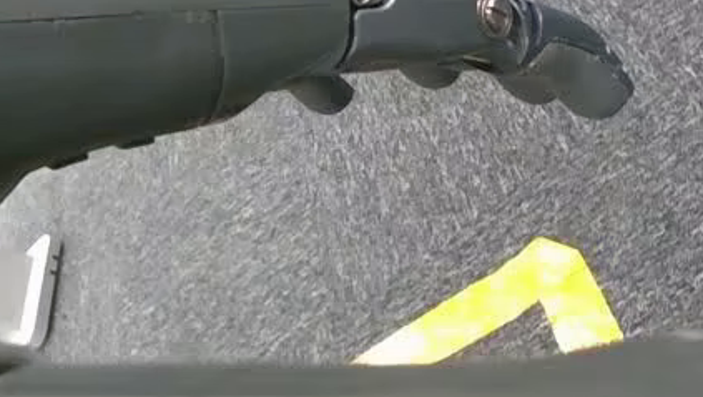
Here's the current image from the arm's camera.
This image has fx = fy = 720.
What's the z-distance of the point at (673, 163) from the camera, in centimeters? It's about 68.7 cm away.
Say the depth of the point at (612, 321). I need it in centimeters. I'd say 69.1 cm.
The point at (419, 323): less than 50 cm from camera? no
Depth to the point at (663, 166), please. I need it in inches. Its depth is about 27.3 in.
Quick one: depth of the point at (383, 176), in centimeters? I'd say 94.2 cm.
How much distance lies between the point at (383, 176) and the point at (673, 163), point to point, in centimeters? Approximately 37.3 cm.
